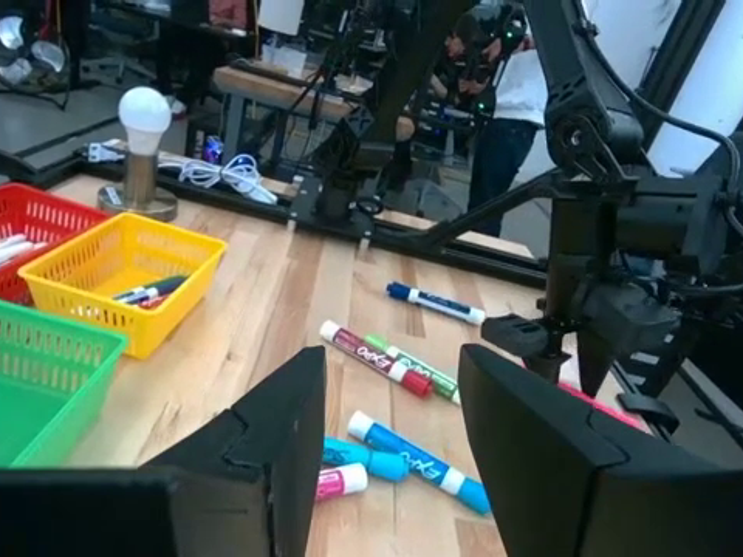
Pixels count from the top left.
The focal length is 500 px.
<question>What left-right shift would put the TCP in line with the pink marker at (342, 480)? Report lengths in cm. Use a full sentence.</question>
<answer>The TCP must translate sideways to align with the pink marker at (342, 480), by 1.7 centimetres to the left.</answer>
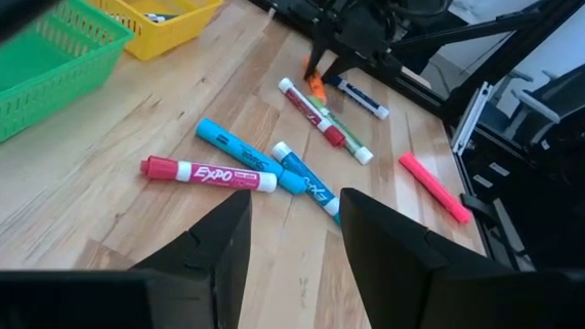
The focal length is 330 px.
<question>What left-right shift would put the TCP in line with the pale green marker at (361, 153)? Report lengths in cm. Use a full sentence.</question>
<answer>The TCP must translate sideways to align with the pale green marker at (361, 153), by 10.8 centimetres to the right.</answer>
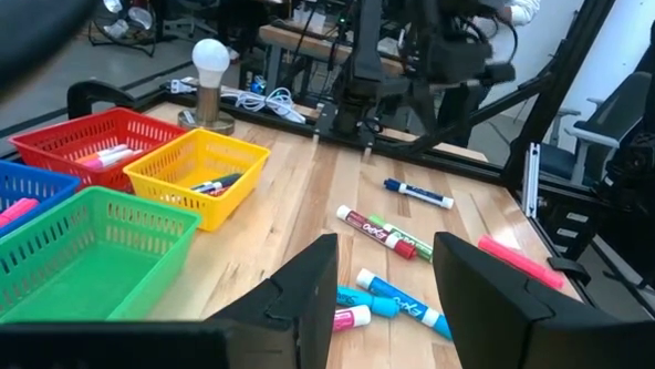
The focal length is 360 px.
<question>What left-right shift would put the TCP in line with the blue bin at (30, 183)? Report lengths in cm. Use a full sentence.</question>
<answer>The TCP must translate sideways to align with the blue bin at (30, 183), by 32.6 centimetres to the left.</answer>
